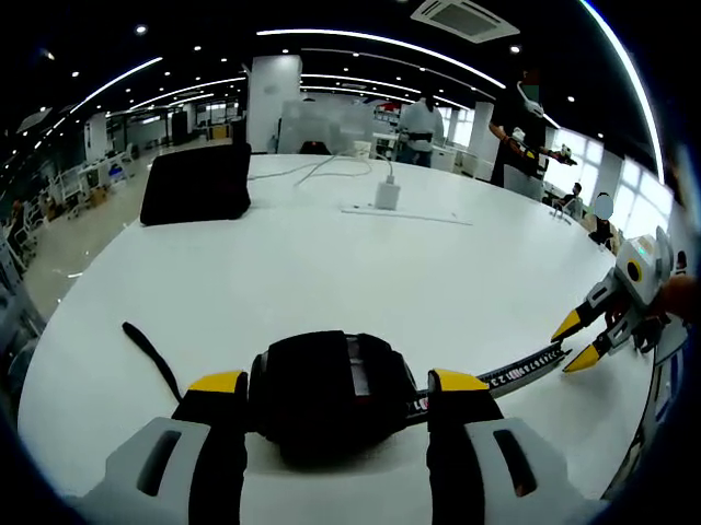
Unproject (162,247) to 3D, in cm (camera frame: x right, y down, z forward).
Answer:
(-29.2, -3.0, 28.6)

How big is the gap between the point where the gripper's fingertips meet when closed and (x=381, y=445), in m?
0.076

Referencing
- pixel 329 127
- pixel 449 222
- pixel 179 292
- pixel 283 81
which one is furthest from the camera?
pixel 283 81

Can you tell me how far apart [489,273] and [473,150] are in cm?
641.7

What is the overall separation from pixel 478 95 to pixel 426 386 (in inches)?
277.43

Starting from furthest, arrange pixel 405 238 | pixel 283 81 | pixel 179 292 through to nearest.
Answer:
pixel 283 81, pixel 405 238, pixel 179 292

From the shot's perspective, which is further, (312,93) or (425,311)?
(312,93)

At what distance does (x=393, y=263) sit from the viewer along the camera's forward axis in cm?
30.9

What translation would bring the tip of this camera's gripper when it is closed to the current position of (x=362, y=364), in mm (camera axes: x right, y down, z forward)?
(4, -18, -26)

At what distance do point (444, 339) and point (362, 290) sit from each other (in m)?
0.106

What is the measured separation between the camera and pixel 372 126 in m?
0.944

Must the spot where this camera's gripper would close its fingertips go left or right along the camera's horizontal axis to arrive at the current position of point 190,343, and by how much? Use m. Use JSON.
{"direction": "left", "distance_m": 0.149}

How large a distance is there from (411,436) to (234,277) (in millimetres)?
246

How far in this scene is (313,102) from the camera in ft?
2.913

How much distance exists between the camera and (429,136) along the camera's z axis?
2344 millimetres

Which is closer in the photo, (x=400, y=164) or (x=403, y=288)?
(x=403, y=288)

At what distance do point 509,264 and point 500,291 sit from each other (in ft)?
0.370

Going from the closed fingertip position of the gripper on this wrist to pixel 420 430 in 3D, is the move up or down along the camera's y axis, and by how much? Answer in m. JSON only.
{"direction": "down", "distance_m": 0.067}

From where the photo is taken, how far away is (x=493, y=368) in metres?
0.181

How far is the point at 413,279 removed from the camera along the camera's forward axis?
285mm

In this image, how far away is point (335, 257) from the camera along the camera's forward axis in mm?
307

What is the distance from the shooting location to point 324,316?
224mm

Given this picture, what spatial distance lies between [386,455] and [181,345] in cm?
19.9

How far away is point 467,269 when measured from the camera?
0.317 metres

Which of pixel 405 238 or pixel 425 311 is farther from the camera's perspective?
pixel 405 238

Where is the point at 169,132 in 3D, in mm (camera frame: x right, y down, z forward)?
(-4043, -3080, 3483)

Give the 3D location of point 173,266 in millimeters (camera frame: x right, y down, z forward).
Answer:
(-236, 0, 256)
